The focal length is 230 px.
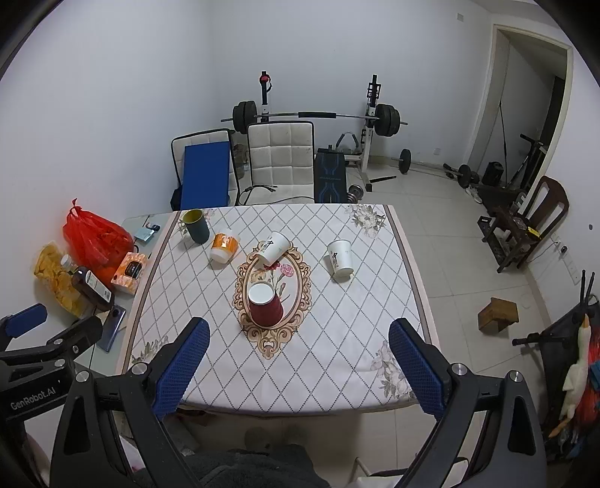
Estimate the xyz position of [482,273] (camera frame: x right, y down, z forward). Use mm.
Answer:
(1604, 167, 1535)

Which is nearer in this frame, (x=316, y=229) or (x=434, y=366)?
(x=434, y=366)

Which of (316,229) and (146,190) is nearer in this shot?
(316,229)

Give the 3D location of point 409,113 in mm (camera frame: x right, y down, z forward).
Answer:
(1262, -1596, 2045)

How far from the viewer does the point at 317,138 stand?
233.8 cm

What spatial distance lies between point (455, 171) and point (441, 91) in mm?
1105

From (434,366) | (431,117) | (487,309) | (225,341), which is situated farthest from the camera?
(431,117)

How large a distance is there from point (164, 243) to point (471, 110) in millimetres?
3369

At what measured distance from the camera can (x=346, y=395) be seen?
457 mm

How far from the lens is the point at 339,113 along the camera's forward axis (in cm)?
210.1

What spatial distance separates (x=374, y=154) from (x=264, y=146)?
1.742m

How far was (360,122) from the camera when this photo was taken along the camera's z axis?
7.076 feet

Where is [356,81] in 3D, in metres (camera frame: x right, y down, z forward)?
(0.590, -1.755, 1.802)

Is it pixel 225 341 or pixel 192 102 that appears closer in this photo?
pixel 225 341

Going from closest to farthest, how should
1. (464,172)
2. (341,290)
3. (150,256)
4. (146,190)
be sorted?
1. (341,290)
2. (150,256)
3. (146,190)
4. (464,172)

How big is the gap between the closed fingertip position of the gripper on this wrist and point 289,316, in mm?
484

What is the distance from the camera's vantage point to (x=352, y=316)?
59.1cm

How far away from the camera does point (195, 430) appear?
90.6cm

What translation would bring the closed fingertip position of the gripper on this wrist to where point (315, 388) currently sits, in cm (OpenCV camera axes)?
(3.8, 27.5, 34.3)

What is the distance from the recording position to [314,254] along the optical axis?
28.58 inches

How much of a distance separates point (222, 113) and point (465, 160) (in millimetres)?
3159

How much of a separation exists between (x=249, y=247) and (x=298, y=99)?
1991 mm

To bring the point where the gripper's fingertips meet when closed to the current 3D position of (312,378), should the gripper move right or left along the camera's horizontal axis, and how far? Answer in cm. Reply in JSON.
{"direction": "right", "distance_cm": 3.4}

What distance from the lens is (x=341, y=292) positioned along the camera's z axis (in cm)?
64.0

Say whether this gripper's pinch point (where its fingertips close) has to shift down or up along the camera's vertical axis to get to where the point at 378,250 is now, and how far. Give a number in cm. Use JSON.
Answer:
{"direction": "up", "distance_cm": 4.9}

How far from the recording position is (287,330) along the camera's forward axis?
1.875ft

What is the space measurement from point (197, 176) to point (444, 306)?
1.860 m
